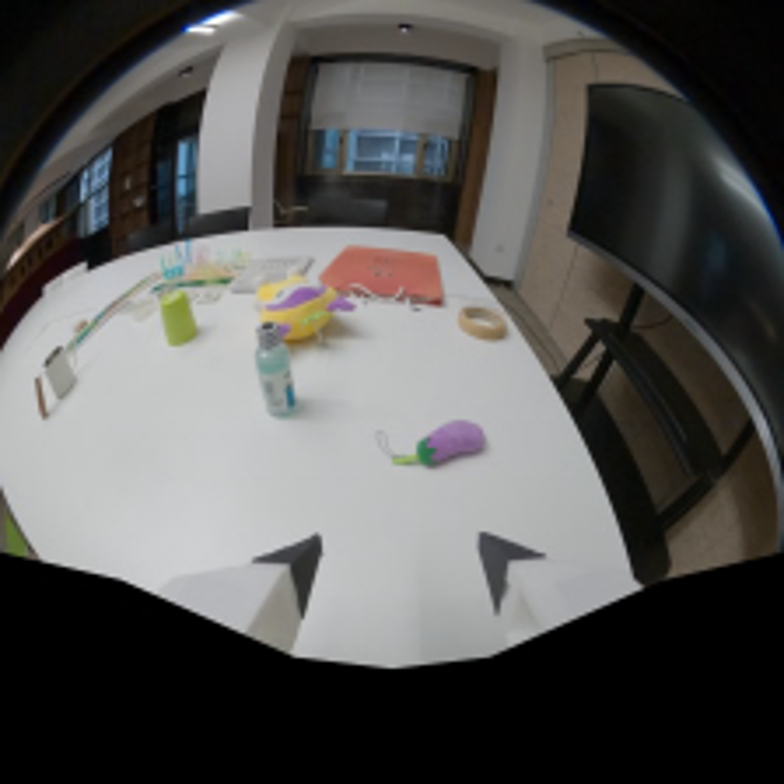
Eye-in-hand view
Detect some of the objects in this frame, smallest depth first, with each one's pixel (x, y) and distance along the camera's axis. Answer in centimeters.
1. clear plastic bottle: [271, 355]; 31.2 cm
2. purple eggplant toy: [453, 439]; 33.2 cm
3. green cup: [176, 313]; 43.6 cm
4. yellow purple plush toy: [299, 309]; 44.3 cm
5. beige tape roll: [481, 323]; 59.8 cm
6. red folder: [379, 271]; 74.3 cm
7. black chair: [218, 222]; 137.4 cm
8. black chair: [323, 208]; 160.6 cm

